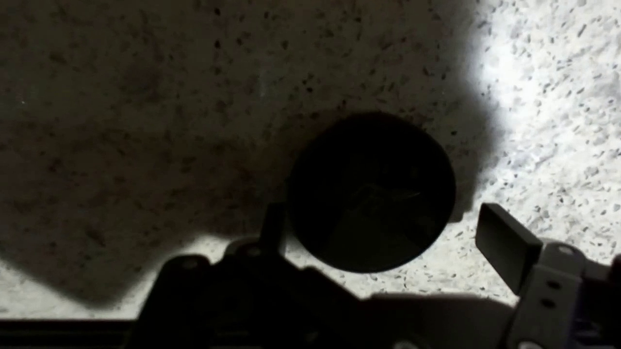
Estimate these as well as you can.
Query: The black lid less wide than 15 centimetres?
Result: Yes.
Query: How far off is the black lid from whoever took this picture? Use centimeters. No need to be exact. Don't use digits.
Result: Sixteen centimetres.
